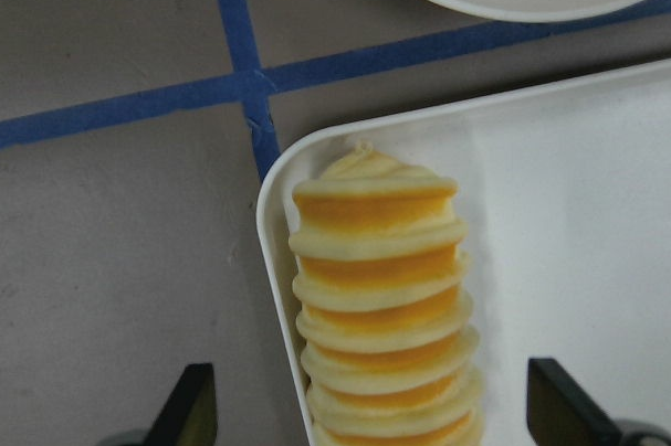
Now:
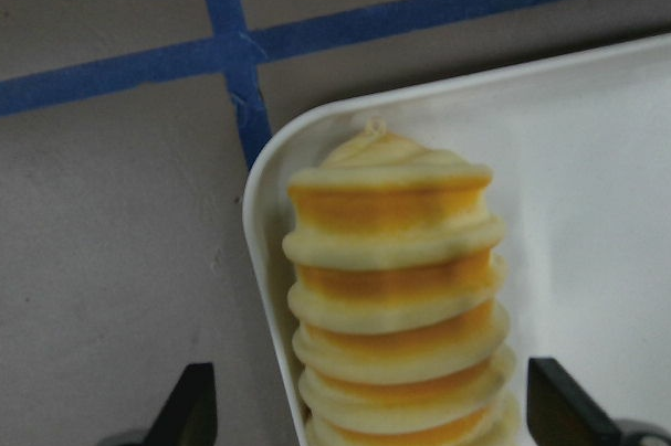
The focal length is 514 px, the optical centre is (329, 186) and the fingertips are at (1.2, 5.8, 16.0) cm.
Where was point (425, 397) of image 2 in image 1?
[403, 364]
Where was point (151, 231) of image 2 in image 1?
[180, 230]
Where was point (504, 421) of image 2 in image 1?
[469, 387]
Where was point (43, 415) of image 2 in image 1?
[85, 386]
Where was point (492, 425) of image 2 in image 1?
[459, 390]
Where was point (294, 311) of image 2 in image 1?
[297, 295]
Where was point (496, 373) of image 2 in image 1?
[462, 347]
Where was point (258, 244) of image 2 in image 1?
[268, 241]
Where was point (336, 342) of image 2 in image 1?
[331, 320]
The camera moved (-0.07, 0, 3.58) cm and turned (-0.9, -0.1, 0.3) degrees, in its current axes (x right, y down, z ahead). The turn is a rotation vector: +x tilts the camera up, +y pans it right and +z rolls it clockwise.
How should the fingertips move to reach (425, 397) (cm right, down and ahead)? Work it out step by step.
In image 1: (403, 364)
Lens distortion: small
With the camera's turn undone = (403, 364) rotated by (0.9, 0.1, -0.3) degrees = (404, 355)
Parallax in y = 355 - 397 = -42 px
Pixels from centre = 355 - 186 = 169 px
Depth = (focal length * move down - pixels from centre * move ahead) / parallax = (514 * 0 - 169 * 3.58) / (-42) = (0 - 605.02) / (-42) = -605.02 / (-42) = 14.4 cm
Right of the camera = (x - centre x) * depth / focal length = (425 - 329) * 14.4 / 514 = 2.7 cm
Down from the camera = (y - centre y) * depth / focal length = (397 - 186) * 14.4 / 514 = 5.9 cm
From the fingertips = (right, down, depth) - fingertips = (2.7, 5.9, 14.4) - (1.2, 5.8, 16.0) = (1.5, 0.1, -1.6) cm
If I closed now, would that point be between the fingertips? yes
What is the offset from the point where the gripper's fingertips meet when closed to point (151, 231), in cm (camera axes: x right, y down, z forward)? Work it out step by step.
In image 1: (180, 230)
Lens distortion: small
With the camera's turn undone = (180, 230) rotated by (0.9, 0.1, -0.3) degrees = (181, 223)
Parallax in x = 181 - 151 = 30 px
Pixels from centre = 181 - 329 = -148 px
Depth = (focal length * move right - pixels from centre * move ahead) / parallax = (514 * (-0.07) - (-148) * 3.58) / 30 = (-35.98 - (-529.84)) / 30 = 493.86 / 30 = 16.5 cm
Right of the camera = (x - centre x) * depth / focal length = (151 - 329) * 16.5 / 514 = -5.7 cm
Down from the camera = (y - centre y) * depth / focal length = (231 - 186) * 16.5 / 514 = 1.4 cm
From the fingertips = (right, down, depth) - fingertips = (-5.7, 1.4, 16.5) - (1.2, 5.8, 16.0) = (-6.9, -4.4, 0.5) cm
If I closed now, would that point be between the fingertips? no
